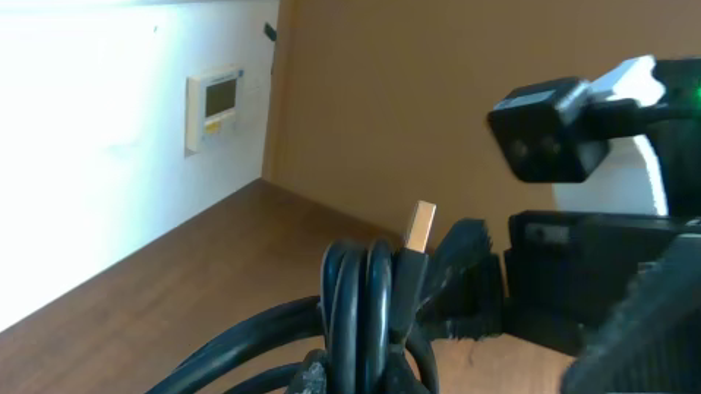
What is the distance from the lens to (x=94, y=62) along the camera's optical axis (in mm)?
575

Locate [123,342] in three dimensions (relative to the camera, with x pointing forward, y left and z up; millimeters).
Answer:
(604, 288, -184)

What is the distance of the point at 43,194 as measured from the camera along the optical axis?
0.57 metres

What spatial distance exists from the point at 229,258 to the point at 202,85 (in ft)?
0.91

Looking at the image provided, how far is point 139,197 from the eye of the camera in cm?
72.5

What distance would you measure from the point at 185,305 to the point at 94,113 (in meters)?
0.28

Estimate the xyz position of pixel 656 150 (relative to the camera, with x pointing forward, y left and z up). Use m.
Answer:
(0.203, -0.134, 0.020)

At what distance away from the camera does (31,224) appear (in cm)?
57.3

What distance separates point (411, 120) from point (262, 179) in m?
0.37

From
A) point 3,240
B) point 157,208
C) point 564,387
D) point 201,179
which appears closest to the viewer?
point 564,387

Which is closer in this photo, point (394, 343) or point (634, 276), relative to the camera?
point (394, 343)

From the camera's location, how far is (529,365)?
2.265ft

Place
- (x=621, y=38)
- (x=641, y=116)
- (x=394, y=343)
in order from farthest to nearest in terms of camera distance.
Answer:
(x=621, y=38) → (x=641, y=116) → (x=394, y=343)

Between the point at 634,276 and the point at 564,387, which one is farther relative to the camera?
the point at 634,276

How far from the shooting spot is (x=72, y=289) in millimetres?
664

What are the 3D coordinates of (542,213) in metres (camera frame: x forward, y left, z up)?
(0.244, -0.100, -0.008)

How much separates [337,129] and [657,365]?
2.690 feet

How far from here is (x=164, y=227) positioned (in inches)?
31.76

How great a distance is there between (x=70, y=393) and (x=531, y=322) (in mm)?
520

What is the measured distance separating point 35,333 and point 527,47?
2.601ft

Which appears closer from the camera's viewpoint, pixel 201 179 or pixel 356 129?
pixel 201 179

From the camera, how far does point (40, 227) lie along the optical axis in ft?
1.92

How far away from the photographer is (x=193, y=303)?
0.68 meters
